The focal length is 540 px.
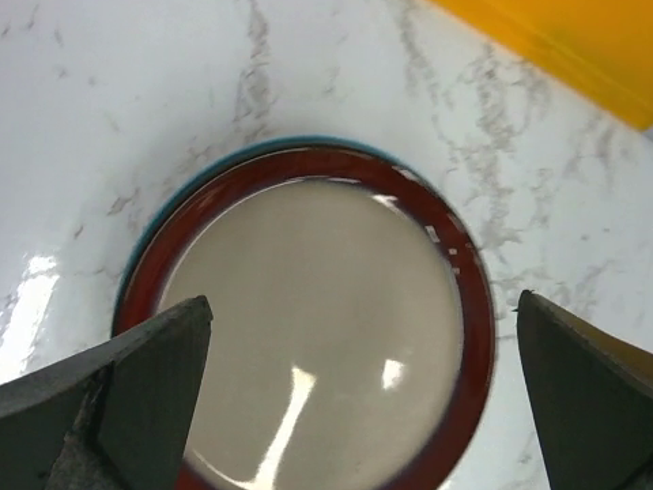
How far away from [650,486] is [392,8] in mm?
307

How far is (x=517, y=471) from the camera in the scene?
0.344 metres

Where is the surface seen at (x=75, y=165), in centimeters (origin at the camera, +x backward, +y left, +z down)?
(-26.2, 11.9, -3.8)

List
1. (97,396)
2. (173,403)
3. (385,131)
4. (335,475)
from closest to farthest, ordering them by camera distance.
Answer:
(97,396)
(173,403)
(335,475)
(385,131)

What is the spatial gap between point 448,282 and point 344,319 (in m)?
0.064

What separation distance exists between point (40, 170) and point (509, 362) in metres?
0.291

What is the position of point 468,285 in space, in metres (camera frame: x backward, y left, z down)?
(-0.306, -0.083, 0.023)

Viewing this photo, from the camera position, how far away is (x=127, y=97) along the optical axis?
0.271 m

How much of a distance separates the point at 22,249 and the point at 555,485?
24.1cm

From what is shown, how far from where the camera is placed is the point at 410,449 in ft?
0.971

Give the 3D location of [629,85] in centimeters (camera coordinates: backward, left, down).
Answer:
(-36.2, -21.6, -11.4)

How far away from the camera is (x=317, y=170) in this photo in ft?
0.914

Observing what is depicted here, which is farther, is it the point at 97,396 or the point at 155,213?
the point at 155,213

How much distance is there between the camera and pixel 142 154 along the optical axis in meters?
0.272

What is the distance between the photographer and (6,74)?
0.254 m

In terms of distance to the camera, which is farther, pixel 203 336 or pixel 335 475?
pixel 335 475

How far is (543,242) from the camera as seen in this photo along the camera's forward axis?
14.06 inches

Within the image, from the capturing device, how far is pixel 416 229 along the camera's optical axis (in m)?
0.303

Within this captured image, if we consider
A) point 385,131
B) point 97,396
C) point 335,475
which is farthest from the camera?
point 385,131

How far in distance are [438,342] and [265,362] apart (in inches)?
3.98

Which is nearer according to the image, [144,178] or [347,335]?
[144,178]

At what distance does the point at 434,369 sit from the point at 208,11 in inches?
9.21

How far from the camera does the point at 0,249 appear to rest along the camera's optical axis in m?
0.251
